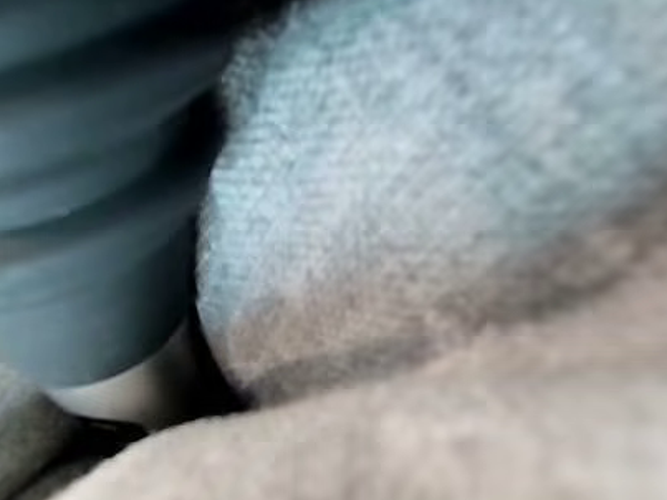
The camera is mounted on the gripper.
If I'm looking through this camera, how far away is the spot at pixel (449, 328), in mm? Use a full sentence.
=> The camera is separated from the spot at pixel (449, 328) by 68 millimetres.
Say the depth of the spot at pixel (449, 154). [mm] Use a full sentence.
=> The depth of the spot at pixel (449, 154) is 65 millimetres.
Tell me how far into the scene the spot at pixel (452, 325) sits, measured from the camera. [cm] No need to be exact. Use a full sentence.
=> Relative to the camera, the spot at pixel (452, 325) sits at a depth of 7 centimetres.
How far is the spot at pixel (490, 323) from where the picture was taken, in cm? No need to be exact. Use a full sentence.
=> The range from the camera to the spot at pixel (490, 323) is 7 centimetres.
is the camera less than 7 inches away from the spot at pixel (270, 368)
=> yes
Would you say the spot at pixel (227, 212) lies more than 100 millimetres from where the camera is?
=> no
